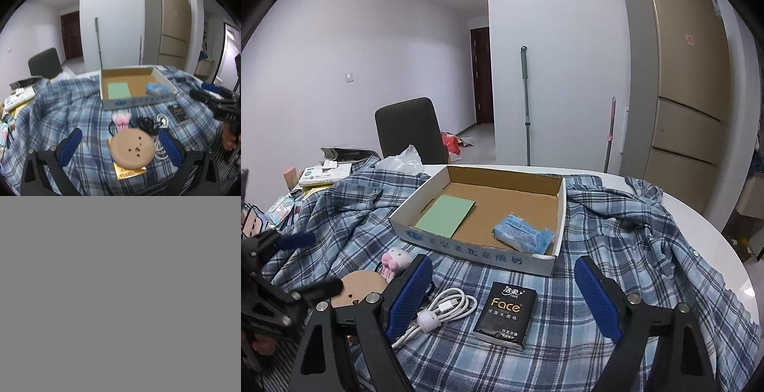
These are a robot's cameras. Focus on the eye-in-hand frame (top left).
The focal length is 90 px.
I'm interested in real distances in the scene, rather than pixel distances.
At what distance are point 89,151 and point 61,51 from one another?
4.031 metres

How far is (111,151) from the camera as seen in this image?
0.139 m

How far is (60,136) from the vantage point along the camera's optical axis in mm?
169

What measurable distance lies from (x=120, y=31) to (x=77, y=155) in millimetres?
1457

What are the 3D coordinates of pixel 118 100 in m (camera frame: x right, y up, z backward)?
(-0.004, 0.003, -0.233)

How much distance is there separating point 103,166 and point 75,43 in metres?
4.143

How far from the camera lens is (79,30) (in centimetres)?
258.4

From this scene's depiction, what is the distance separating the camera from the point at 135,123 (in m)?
0.223

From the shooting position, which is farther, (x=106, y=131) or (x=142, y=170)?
(x=106, y=131)

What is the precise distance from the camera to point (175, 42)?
0.834 m

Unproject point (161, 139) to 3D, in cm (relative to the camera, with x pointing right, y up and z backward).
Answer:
(4.9, -4.5, -9.6)

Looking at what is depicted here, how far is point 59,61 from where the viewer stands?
810 mm

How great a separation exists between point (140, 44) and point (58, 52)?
311.5 centimetres

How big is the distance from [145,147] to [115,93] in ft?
0.634

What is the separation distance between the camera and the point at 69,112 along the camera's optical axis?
0.242 meters

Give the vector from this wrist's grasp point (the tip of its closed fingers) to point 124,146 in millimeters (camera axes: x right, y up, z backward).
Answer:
(8, -42, -15)

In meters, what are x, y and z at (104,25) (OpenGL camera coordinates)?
(-0.216, 1.064, -0.961)

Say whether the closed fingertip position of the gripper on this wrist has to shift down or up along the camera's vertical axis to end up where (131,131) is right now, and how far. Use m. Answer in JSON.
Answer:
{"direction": "down", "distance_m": 0.022}

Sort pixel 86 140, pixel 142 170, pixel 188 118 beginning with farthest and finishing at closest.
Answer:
pixel 188 118
pixel 86 140
pixel 142 170

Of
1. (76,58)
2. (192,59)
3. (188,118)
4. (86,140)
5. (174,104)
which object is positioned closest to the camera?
(86,140)

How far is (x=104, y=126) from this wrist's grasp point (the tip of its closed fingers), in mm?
99

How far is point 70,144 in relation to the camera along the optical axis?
0.072m

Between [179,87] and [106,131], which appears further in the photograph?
[179,87]

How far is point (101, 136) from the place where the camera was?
7.79 inches

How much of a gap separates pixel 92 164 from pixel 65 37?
427.3 centimetres

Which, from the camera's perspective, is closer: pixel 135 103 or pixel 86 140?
pixel 86 140

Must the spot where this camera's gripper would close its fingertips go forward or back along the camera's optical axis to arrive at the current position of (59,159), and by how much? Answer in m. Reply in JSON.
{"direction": "back", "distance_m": 0.080}
